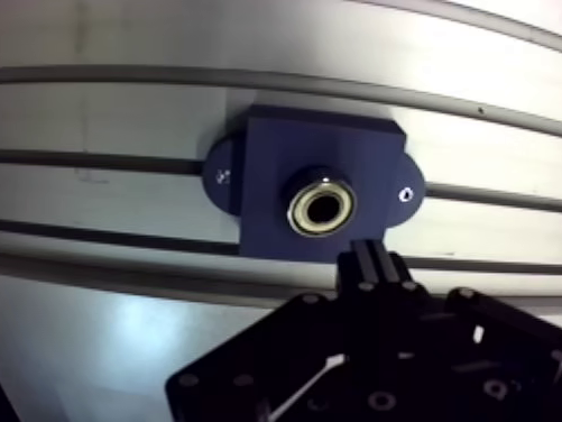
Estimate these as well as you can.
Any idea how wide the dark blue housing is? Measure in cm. 7.8 centimeters
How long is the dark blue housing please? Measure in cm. 11.9 centimeters
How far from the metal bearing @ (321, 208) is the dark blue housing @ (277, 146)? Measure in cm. 3.6 centimeters
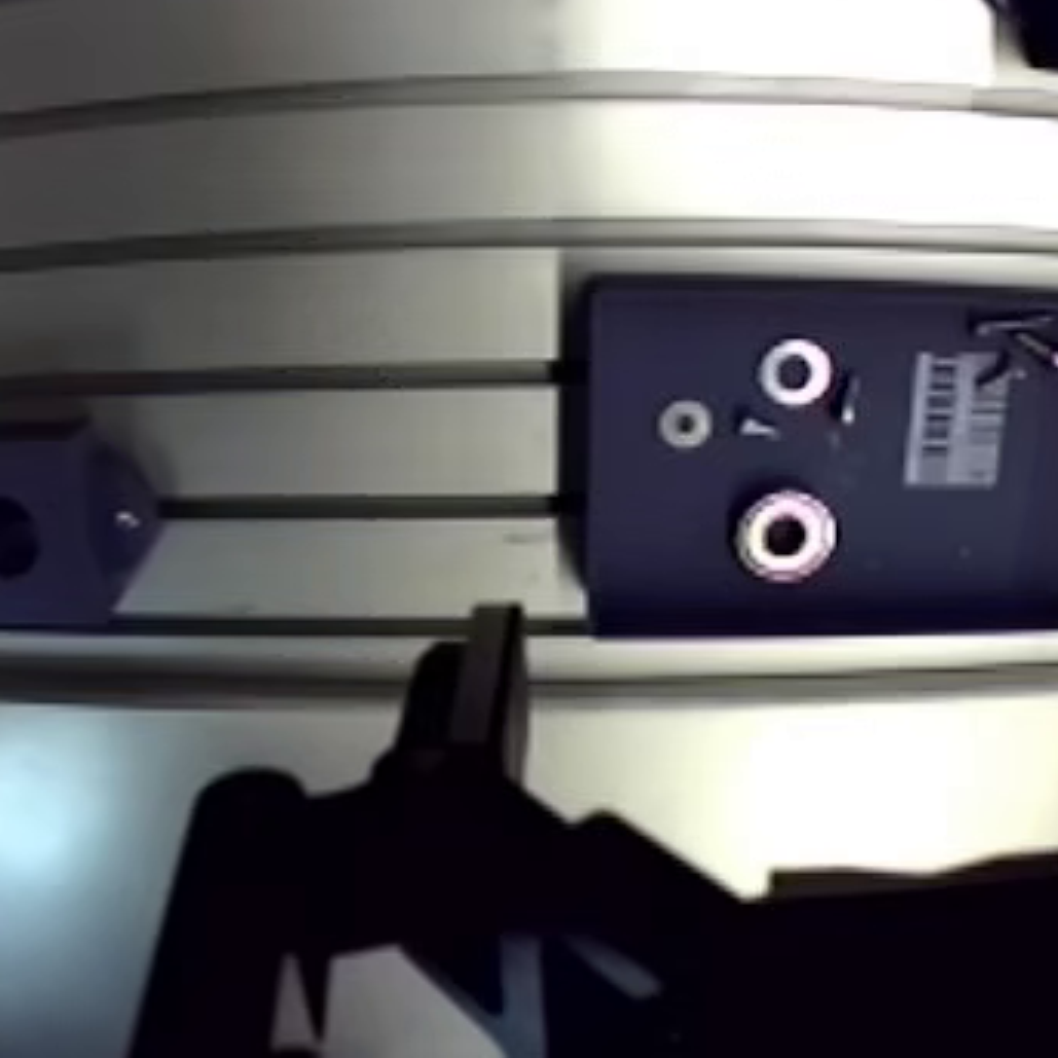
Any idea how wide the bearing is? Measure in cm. 3.7 centimeters
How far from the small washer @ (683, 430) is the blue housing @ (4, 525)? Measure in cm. 26.2 centimeters
